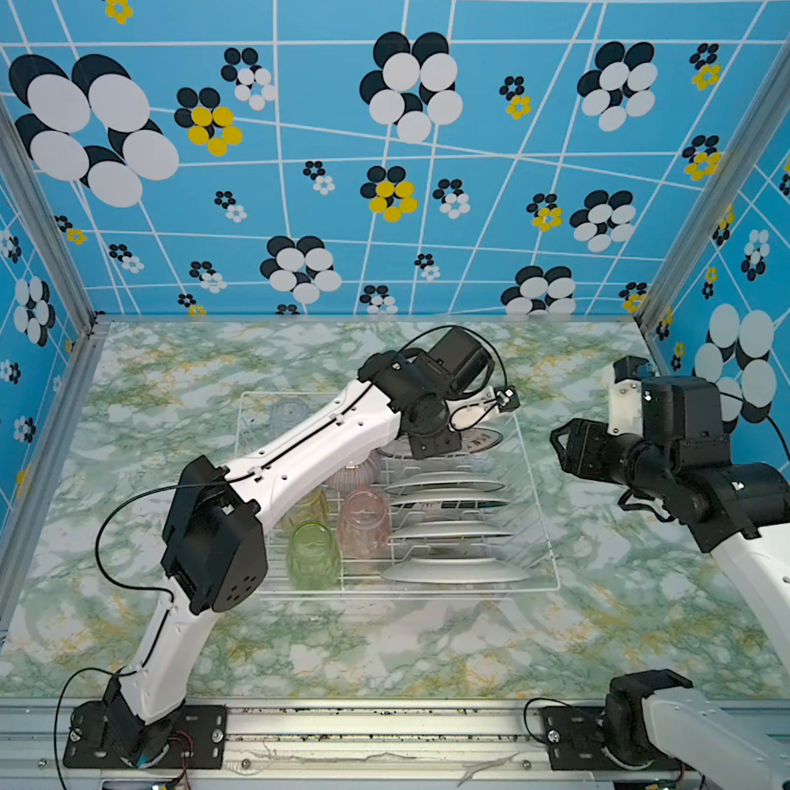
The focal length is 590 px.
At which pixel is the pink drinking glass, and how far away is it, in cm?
(357, 528), 82.2 cm
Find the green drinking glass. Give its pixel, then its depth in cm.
(311, 567), 79.5 cm
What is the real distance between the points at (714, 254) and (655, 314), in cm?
18.5
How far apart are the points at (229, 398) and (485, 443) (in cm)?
48.0
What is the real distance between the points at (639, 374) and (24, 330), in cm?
97.6
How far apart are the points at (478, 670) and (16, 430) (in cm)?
84.3
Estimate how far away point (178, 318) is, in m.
1.249
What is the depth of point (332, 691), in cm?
79.2
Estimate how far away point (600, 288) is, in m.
1.205
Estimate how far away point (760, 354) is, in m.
0.947
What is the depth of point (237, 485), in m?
0.516
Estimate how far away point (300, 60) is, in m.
0.879
